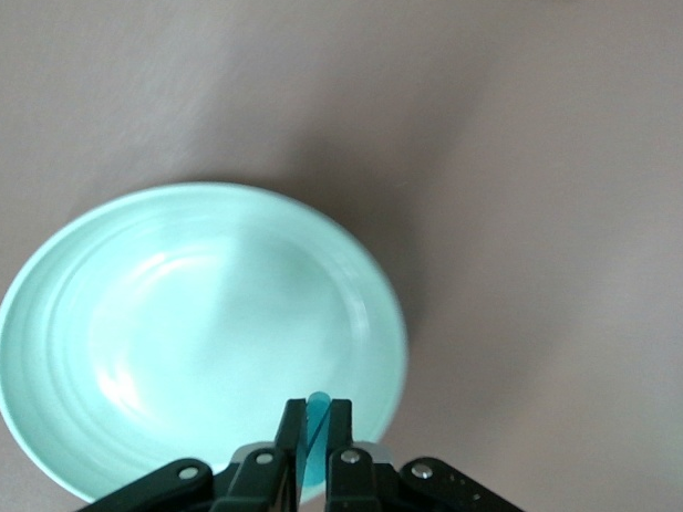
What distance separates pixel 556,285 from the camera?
26.4 cm or so.
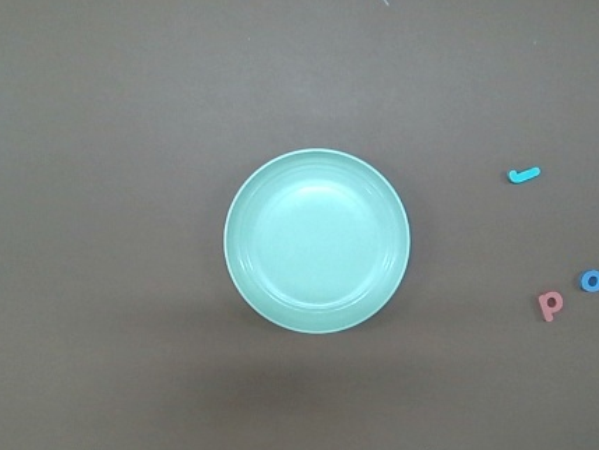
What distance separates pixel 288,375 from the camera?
61.4 cm or so.
